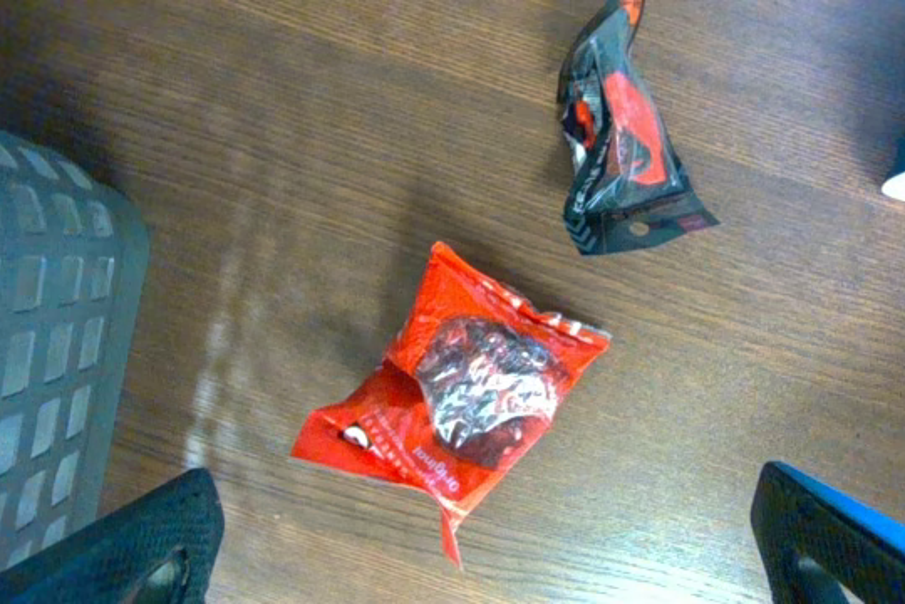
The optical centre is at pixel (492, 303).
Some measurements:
Q1. Compute the offset of the red plastic packet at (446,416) from the fingertips (where they meet when closed) in the camera frame, x right, y down, z forward, in cm.
A1. (-2.2, 2.6, 18.9)

